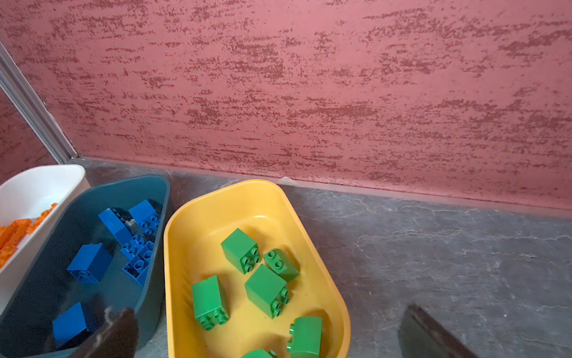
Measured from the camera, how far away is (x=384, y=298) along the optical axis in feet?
1.064

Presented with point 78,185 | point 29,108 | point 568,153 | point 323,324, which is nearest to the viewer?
point 323,324

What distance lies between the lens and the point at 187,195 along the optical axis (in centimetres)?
47.8

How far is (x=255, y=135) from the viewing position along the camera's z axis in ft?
1.509

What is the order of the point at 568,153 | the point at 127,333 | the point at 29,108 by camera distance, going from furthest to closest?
the point at 29,108 → the point at 568,153 → the point at 127,333

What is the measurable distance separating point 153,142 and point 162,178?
0.172 m

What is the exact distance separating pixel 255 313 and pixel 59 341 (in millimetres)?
216

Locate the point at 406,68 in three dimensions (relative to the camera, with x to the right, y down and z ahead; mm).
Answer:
(144, -126, 335)

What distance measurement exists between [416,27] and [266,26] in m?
0.175

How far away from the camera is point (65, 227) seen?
14.66 inches

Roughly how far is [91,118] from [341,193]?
1.771 ft

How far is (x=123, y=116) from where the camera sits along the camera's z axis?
1.698ft

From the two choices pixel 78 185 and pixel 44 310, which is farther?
pixel 78 185

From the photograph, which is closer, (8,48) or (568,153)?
(568,153)

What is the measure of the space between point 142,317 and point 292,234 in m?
0.191

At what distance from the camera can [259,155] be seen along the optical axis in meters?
0.490

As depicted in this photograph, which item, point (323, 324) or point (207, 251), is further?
point (207, 251)

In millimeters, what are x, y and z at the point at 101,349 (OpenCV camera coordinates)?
(-54, 46, 75)

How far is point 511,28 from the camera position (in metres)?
0.288

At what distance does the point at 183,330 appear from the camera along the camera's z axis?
275 millimetres

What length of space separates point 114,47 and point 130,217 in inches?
10.52

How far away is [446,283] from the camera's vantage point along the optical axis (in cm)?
33.2

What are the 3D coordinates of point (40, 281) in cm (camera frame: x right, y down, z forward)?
(-31.0, 12.0, 31.9)
